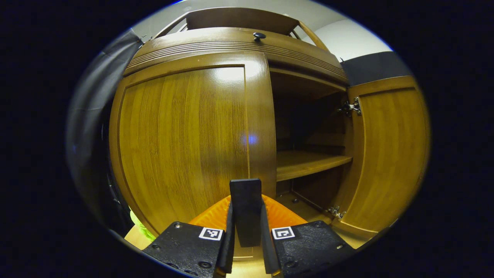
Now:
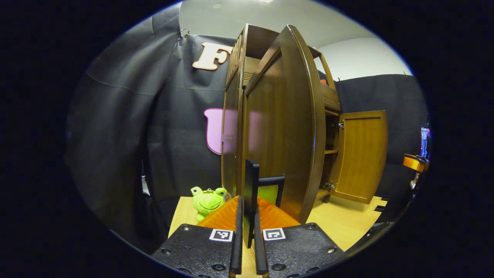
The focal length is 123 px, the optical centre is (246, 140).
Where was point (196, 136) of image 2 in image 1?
hidden
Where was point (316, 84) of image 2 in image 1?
moved
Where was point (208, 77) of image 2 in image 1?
hidden
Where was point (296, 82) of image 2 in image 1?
moved
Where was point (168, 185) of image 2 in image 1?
hidden
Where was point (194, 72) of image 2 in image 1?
hidden
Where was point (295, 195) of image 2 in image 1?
on the gripper
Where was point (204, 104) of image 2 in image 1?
hidden
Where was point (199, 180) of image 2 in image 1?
hidden
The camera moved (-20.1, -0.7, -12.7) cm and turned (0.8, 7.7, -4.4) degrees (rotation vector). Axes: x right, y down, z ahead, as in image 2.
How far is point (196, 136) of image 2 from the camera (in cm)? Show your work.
In image 1: hidden, so can't triangulate
Estimated depth ≈ 60.3 cm
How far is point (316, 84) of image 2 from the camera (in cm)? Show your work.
In image 1: it moved, so can't triangulate
Estimated depth ≈ 7.5 cm
